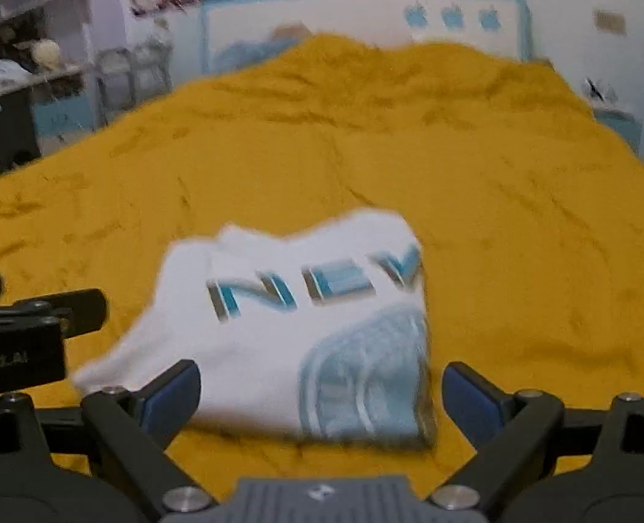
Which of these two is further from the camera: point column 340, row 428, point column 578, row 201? point column 578, row 201
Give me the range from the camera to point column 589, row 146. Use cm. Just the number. 88.2
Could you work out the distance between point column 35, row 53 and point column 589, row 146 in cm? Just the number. 232.6
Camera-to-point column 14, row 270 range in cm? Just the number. 52.0
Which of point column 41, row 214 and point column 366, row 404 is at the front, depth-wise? point column 366, row 404
